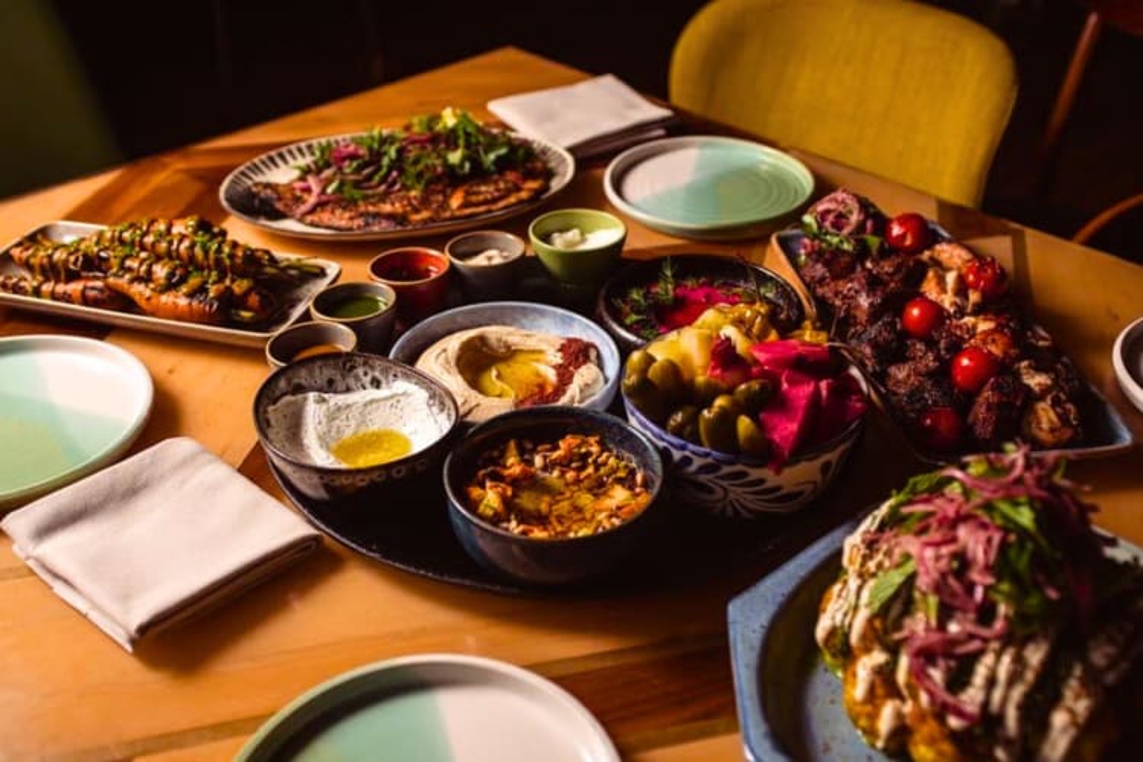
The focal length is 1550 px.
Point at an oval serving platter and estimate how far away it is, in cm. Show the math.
Pixel: (307, 151)
Opposite edges: (218, 194), (569, 182)
Span in pixels = sqrt((569 - 218)^2 + (194 - 182)^2) = 351 px
True span: about 34.4 cm
Distance = focal length * true span / span in pixels = 1550 * 34.4 / 351 = 151.9 cm
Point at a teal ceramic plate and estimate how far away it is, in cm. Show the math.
Pixel: (707, 186)
Opposite edges: (604, 182), (813, 191)
Span in pixels = sqrt((813 - 604)^2 + (191 - 182)^2) = 209 px
True span: about 20.0 cm
Distance = focal length * true span / span in pixels = 1550 * 20.0 / 209 = 148.3 cm
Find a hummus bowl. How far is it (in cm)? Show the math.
Pixel: (514, 357)
Opposite edges: (392, 348), (617, 366)
Span in pixels = sqrt((617 - 392)^2 + (366 - 348)^2) = 226 px
True span: about 17.6 cm
Distance = focal length * true span / span in pixels = 1550 * 17.6 / 226 = 120.7 cm
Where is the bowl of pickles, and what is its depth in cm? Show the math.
Pixel: (745, 412)
Opposite edges: (624, 375), (855, 442)
Span in pixels = sqrt((855 - 624)^2 + (442 - 375)^2) = 241 px
True span: about 16.5 cm
Distance = focal length * true span / span in pixels = 1550 * 16.5 / 241 = 106.1 cm
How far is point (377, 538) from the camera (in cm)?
106.4
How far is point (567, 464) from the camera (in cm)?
106.9
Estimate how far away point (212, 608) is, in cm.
102.6
